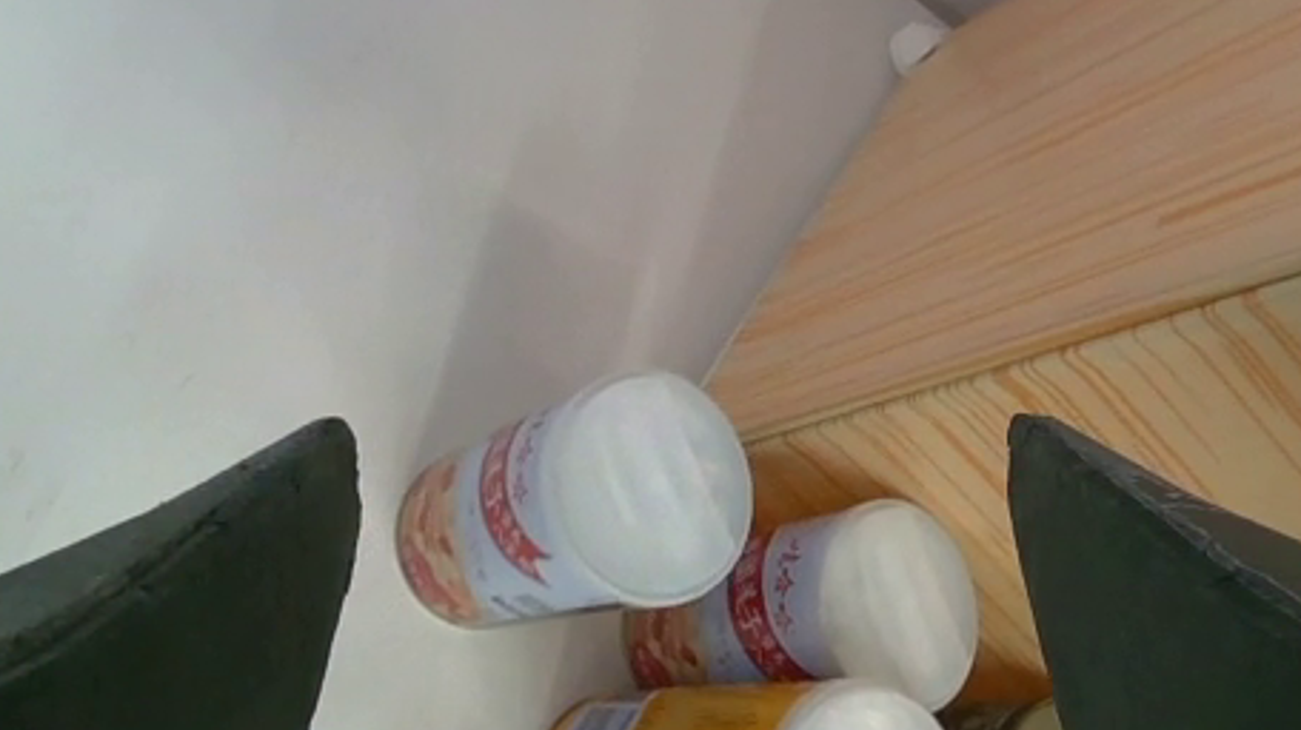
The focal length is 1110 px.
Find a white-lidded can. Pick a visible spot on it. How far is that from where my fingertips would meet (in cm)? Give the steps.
Where the fingertips would meet: at (679, 451), depth ≈ 14.9 cm
White-lidded can: at (609, 497), depth ≈ 29.9 cm
Forward = object depth - fingertip depth = 29.9 - 14.9 = 15.0 cm
Right of the fingertips ≈ -2.1 cm
Down from the fingertips ≈ 3.1 cm
Total distance = sqrt(forward^2 + right^2 + down^2) = sqrt(15.0^2 + (-2.1)^2 + 3.1^2) = 15.5 cm
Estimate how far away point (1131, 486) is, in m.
0.116
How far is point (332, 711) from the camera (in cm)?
35.6
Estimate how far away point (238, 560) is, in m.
0.109
